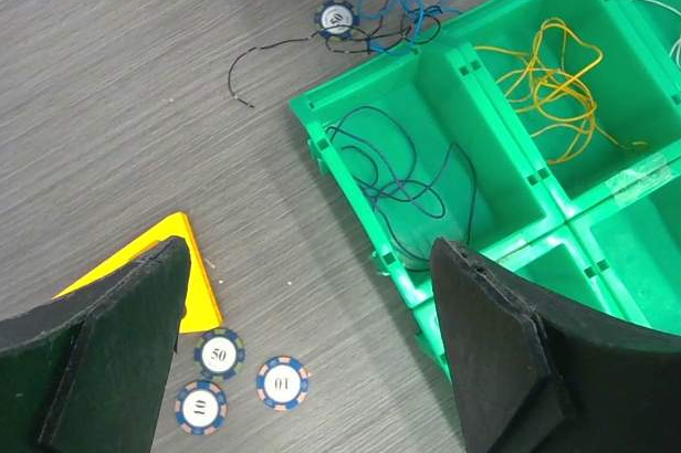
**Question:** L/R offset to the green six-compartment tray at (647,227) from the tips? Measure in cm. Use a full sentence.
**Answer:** The side-to-side move that centers the gripper on the green six-compartment tray at (647,227) is 27.0 centimeters to the right.

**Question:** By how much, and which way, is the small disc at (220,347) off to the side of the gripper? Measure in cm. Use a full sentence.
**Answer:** The left/right gap between the gripper fingers and the small disc at (220,347) measures 8.0 centimeters to the left.

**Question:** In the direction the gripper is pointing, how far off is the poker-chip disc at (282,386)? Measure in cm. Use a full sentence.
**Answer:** The poker-chip disc at (282,386) lies ahead of the gripper tips, along the gripper axis, by 4.0 centimeters.

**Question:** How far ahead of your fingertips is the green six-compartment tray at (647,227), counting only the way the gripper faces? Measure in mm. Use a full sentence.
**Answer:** Counting only the direction the gripper points, the green six-compartment tray at (647,227) is ahead of the jaw tips by 146 millimeters.

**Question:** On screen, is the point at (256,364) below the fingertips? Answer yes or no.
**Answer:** Yes.

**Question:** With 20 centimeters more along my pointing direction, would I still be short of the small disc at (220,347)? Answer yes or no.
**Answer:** No.

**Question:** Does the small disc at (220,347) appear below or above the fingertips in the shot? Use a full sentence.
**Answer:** In the shot, the small disc at (220,347) is below the fingertips.

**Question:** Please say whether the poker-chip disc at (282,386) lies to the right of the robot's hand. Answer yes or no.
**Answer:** No.

